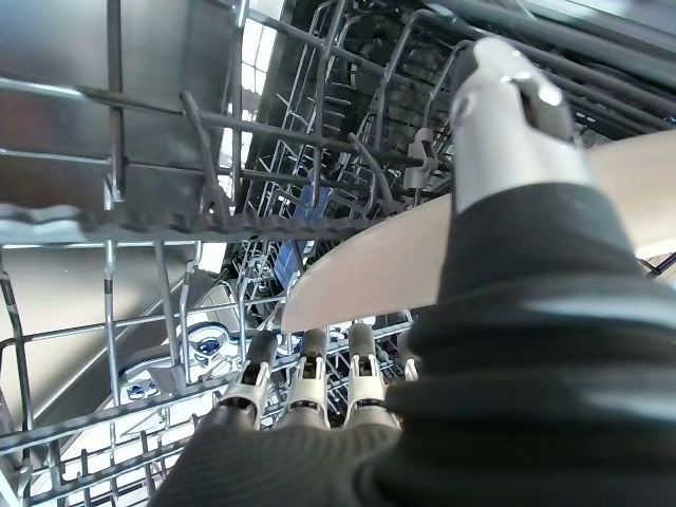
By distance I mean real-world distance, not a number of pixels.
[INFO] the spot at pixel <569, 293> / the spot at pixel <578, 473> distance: 0.9 inches
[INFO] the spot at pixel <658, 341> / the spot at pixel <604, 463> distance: 0.7 inches
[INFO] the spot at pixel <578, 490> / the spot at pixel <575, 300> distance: 0.9 inches
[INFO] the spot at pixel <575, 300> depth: 1.8 inches
